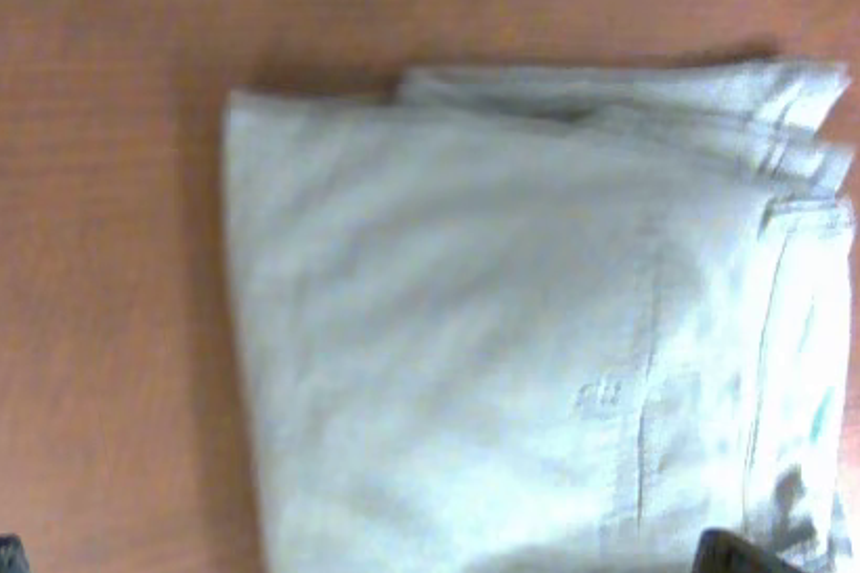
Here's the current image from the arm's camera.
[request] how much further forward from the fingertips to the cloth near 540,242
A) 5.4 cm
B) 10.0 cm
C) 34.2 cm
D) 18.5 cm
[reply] D
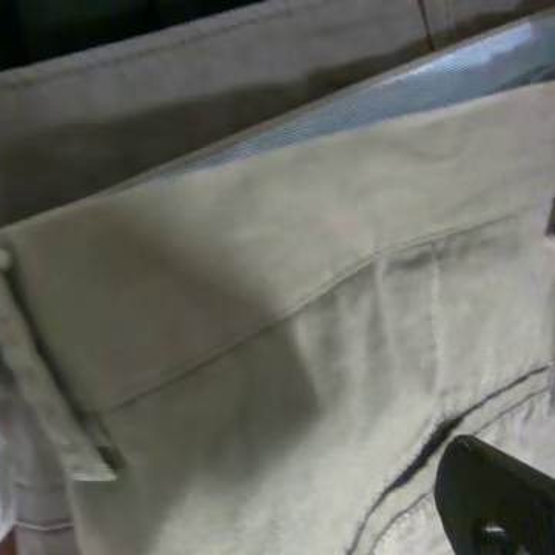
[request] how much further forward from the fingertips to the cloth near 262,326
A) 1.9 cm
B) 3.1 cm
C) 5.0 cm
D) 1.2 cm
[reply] B
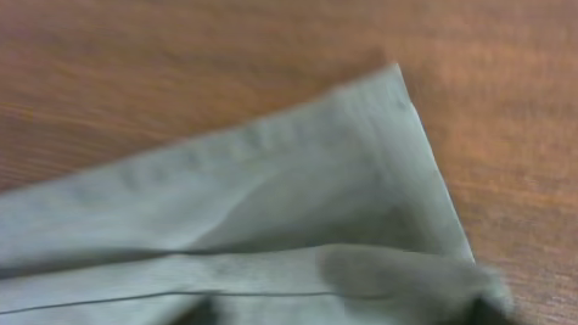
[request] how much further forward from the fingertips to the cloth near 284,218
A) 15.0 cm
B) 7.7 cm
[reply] B
